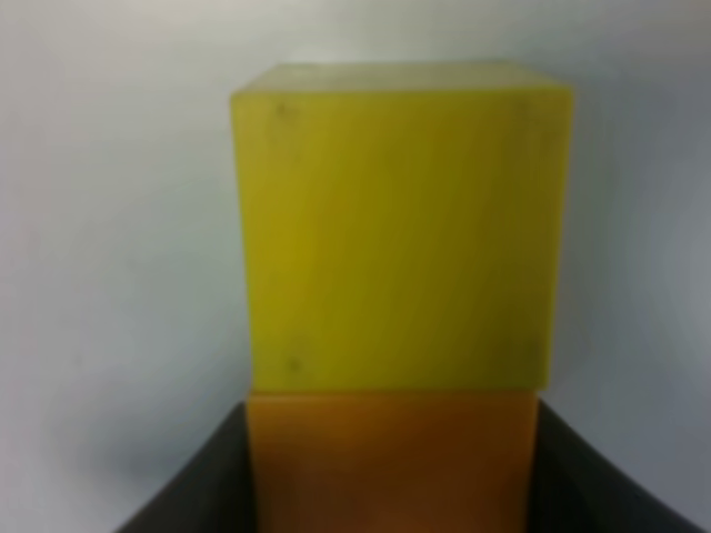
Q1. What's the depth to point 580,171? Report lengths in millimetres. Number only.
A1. 124

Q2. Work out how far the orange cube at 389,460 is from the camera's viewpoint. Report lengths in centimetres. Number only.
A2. 10.8

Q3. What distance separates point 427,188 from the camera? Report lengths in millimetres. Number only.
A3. 94

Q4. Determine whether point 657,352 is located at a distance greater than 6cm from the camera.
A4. Yep.

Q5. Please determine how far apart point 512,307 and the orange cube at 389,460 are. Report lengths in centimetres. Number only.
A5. 3.2

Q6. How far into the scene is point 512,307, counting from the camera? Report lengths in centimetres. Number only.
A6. 10.0

